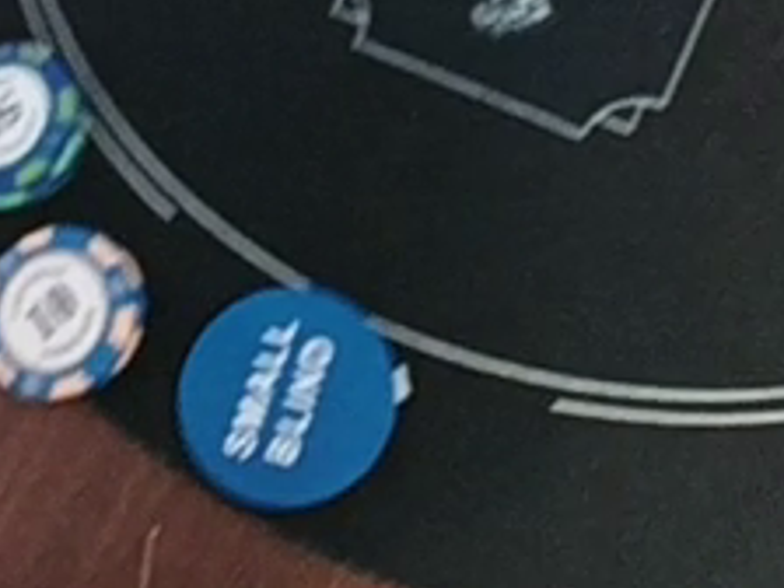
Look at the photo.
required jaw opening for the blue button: 4.8cm
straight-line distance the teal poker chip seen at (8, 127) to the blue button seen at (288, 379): 9.4cm
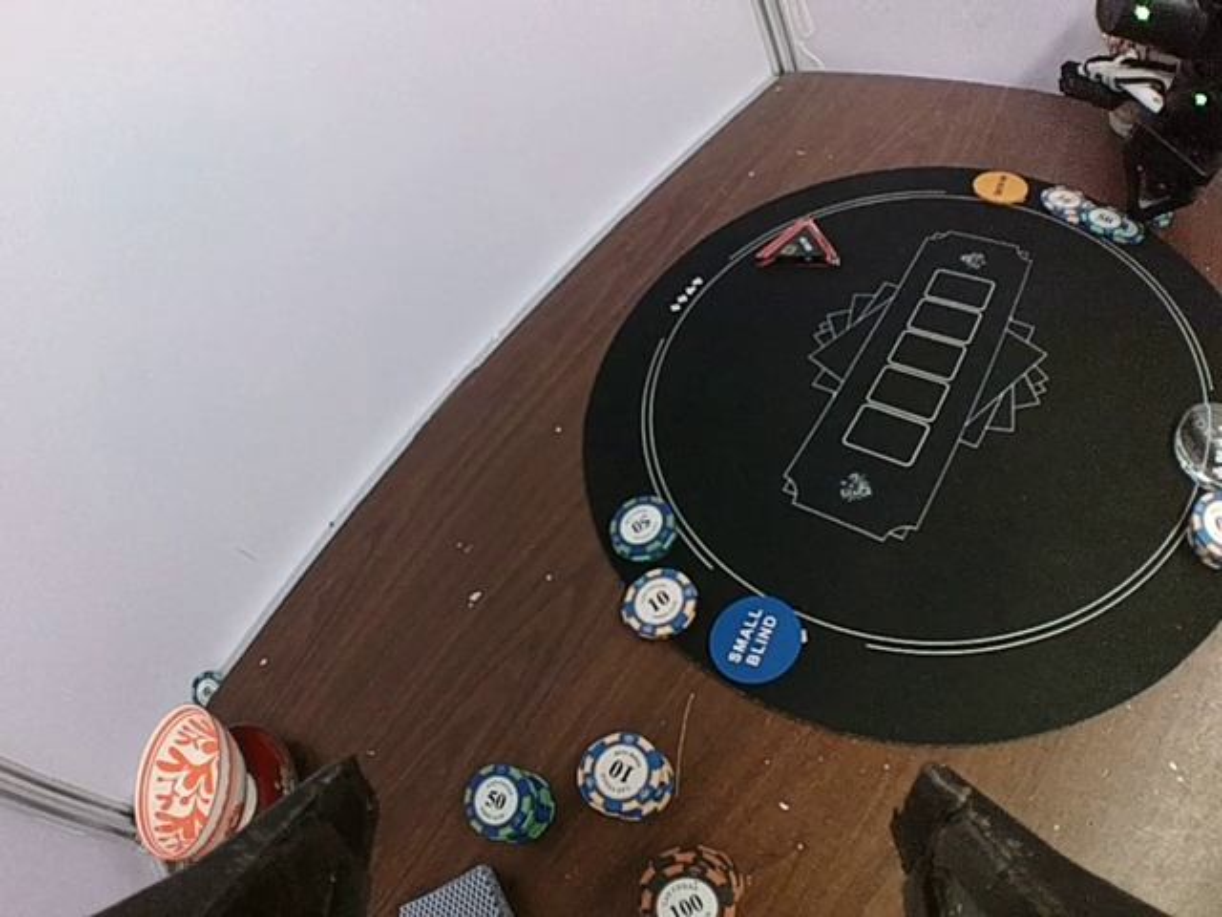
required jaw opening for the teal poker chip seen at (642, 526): 4.1cm
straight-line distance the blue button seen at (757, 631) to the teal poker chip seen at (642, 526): 9.6cm
